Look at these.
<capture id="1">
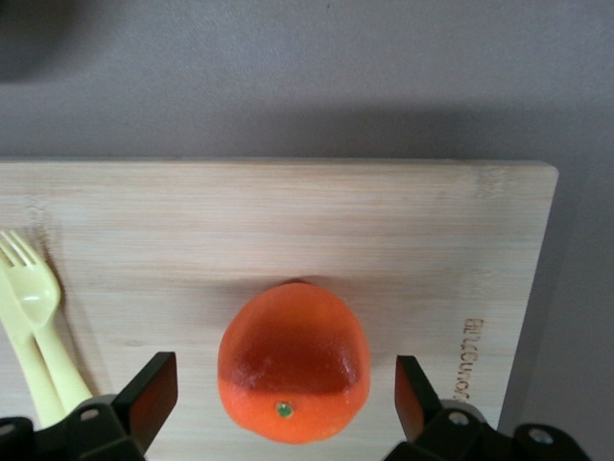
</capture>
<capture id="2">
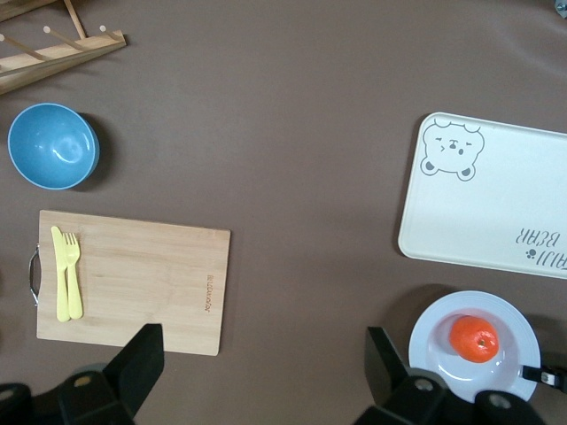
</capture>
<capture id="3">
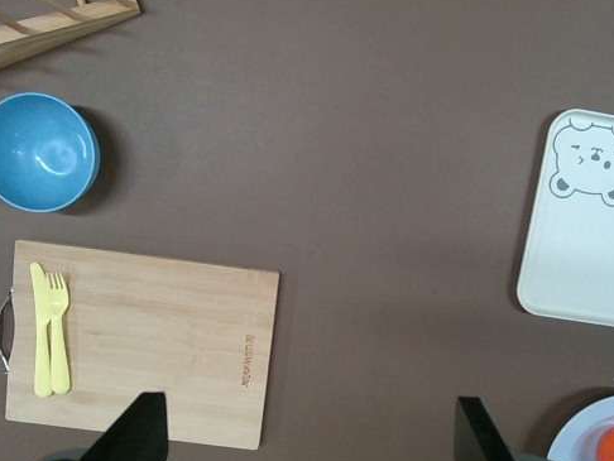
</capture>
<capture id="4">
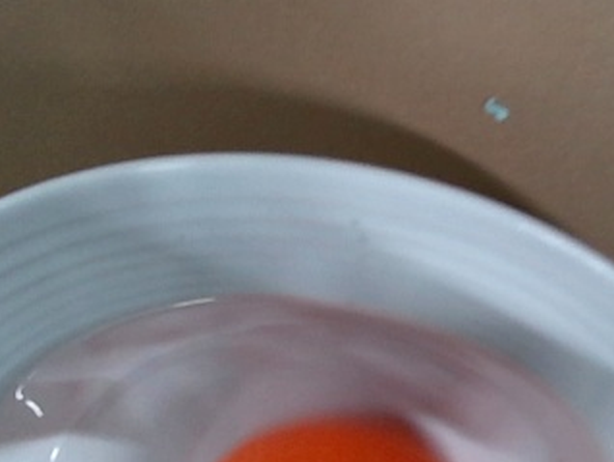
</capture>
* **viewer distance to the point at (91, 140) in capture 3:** 22.7 inches
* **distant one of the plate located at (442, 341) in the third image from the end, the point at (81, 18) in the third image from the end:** The plate located at (442, 341) in the third image from the end
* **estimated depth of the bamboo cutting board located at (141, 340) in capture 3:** 25.0 inches
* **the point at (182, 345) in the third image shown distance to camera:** 24.9 inches
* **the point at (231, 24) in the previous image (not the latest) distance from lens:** 23.8 inches
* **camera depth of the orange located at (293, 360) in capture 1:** 6.2 inches
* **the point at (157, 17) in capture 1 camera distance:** 6.7 inches
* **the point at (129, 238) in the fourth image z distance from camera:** 5.6 inches
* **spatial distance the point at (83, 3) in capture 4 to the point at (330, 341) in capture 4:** 3.2 inches
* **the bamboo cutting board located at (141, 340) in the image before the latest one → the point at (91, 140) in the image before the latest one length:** 9.9 inches
